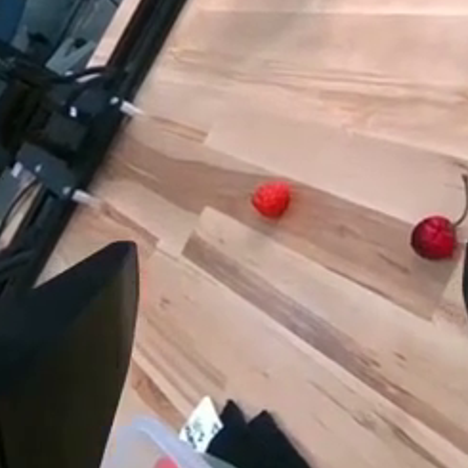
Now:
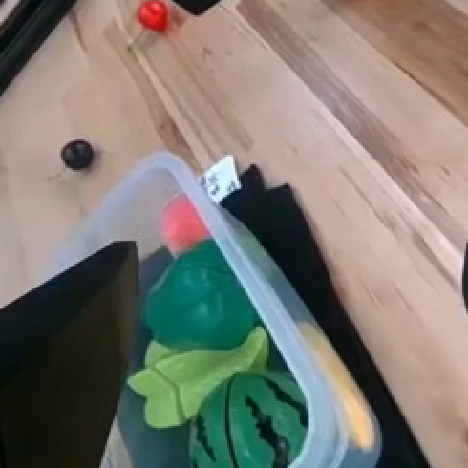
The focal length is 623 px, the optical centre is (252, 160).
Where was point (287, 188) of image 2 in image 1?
[266, 414]
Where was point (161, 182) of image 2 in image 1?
[143, 446]
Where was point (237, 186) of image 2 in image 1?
[220, 426]
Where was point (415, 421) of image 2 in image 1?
out of view
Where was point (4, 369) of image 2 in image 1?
on the gripper
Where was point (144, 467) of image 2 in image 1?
out of view
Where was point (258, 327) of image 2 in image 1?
out of view
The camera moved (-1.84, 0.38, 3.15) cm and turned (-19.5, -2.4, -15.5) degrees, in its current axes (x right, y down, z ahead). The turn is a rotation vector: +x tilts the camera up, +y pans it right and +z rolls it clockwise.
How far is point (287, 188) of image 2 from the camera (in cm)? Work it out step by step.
Same point in image 1: (266, 414)
Lens distortion: small
Without the rotation = (266, 414) rotated by (19.5, 2.4, 15.5) degrees = (254, 190)
Disparity in x = 254 − 287 = -33 px
Pixels from centre = 254 − 252 = 2 px
Depth = (focal length × move right − pixels from centre × move ahead) ÷ disparity = (623 × (-1.84) − 2 × 3.15) ÷ (-33) = (-1146.32 − 6.3) ÷ (-33) = -1152.62 ÷ (-33) = 34.9 cm
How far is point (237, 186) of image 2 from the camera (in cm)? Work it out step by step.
Same point in image 1: (220, 426)
Lens distortion: small
Without the rotation = (220, 426) rotated by (19.5, 2.4, 15.5) degrees = (210, 188)
Disparity in x = 210 − 237 = -27 px
Pixels from centre = 210 − 252 = -42 px
Depth = (focal length × move right − pixels from centre × move ahead) ÷ disparity = (623 × (-1.84) − (-42) × 3.15) ÷ (-27) = (-1146.32 − (-132.3)) ÷ (-27) = -1014.02 ÷ (-27) = 37.6 cm
